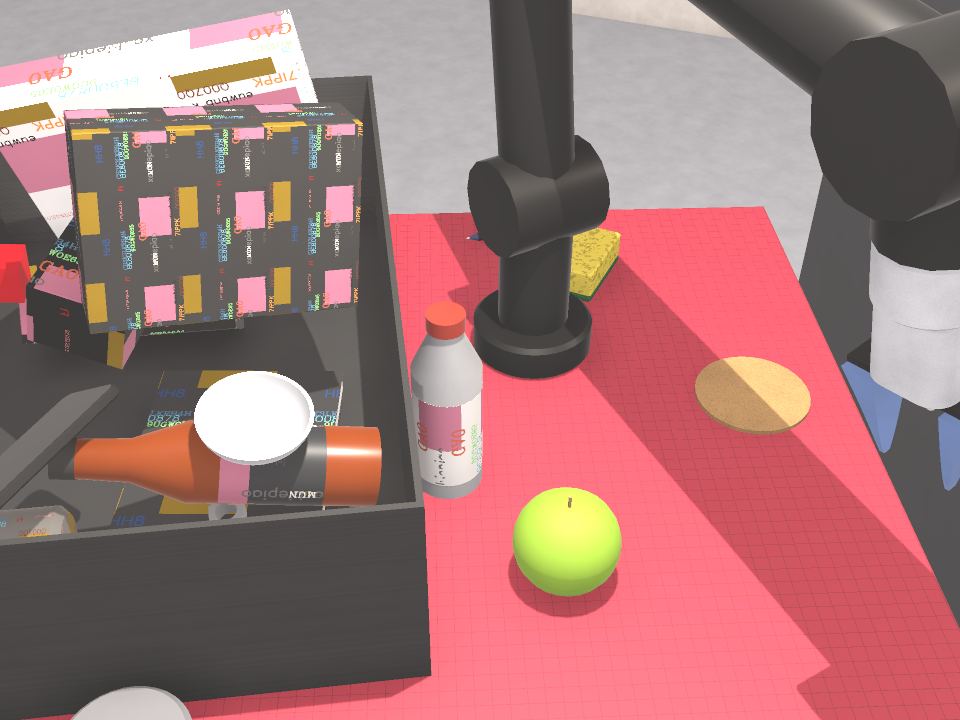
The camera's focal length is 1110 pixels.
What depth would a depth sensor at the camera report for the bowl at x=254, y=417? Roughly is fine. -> ~80 cm
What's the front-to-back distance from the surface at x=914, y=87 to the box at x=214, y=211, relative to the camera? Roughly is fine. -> ~33 cm
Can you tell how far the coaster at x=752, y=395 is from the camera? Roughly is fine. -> ~99 cm
